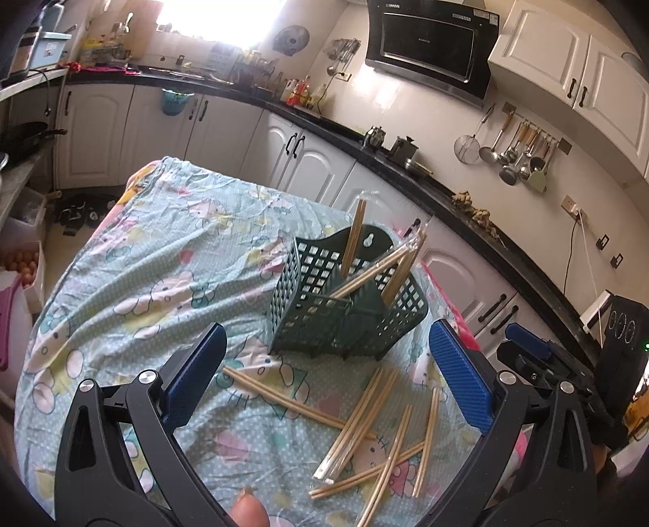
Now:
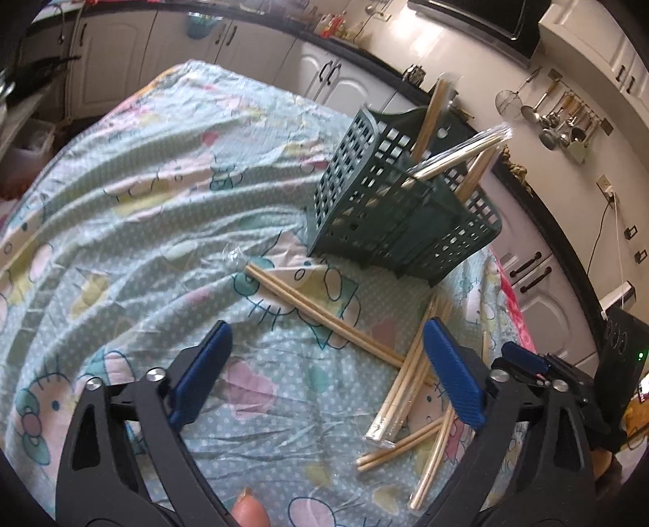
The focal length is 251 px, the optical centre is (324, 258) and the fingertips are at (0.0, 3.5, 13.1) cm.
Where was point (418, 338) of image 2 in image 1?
[360, 404]
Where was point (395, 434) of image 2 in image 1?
[337, 475]
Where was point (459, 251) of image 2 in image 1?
[393, 333]
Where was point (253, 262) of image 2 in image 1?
[227, 365]
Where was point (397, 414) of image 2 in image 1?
[336, 461]
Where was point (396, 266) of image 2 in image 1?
[341, 351]
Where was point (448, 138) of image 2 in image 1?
[373, 245]
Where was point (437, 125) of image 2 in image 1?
[360, 238]
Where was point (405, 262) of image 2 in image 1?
[347, 348]
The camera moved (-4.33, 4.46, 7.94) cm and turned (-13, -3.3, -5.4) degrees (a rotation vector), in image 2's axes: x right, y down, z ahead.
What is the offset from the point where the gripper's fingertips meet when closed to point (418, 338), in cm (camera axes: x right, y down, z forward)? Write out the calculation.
In image 1: (360, 404)
Lens distortion: too large to triangulate
Depth by eye ≈ 21.2 cm
Right of the camera ≈ 8.7 cm
Down from the camera ≈ 7.4 cm
From the fingertips = (right, down, depth) - fingertips = (8.7, 7.4, 21.2) - (0.0, 3.5, 13.1) = (8.7, 3.9, 8.1) cm
Between the fingers? no
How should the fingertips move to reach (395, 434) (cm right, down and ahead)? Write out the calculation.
In image 1: (337, 475)
Lens distortion: too large to triangulate
Depth by eye ≈ 13.8 cm
Right of the camera ≈ 5.0 cm
Down from the camera ≈ 12.4 cm
From the fingertips = (right, down, depth) - fingertips = (5.0, 12.4, 13.8) - (0.0, 3.5, 13.1) = (5.0, 8.9, 0.7) cm
Between the fingers? no
